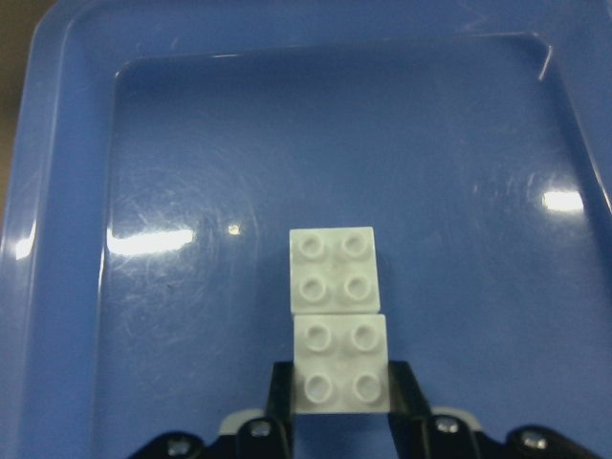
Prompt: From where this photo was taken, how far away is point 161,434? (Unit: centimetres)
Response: 16.3 cm

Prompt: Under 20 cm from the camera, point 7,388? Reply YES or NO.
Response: YES

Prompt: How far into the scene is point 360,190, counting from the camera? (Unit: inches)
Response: 7.8 in

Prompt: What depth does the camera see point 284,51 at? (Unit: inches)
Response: 8.8 in

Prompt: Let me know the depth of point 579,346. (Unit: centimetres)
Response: 17.4 cm

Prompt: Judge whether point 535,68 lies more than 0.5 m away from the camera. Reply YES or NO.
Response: NO

